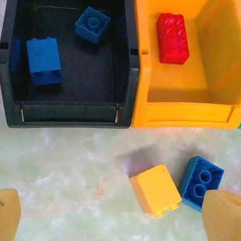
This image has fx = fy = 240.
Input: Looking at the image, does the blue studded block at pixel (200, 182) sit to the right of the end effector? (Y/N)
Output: Y.
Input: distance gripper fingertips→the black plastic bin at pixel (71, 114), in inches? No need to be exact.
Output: 6 inches.
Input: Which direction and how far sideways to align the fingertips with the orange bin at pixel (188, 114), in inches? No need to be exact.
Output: Right by 3 inches.
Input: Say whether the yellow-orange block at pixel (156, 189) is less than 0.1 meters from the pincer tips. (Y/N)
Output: N.
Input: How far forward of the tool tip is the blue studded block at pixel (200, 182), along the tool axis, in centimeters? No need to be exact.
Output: 11 centimeters.
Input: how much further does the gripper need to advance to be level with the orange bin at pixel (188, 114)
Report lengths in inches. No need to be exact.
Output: 6 inches.
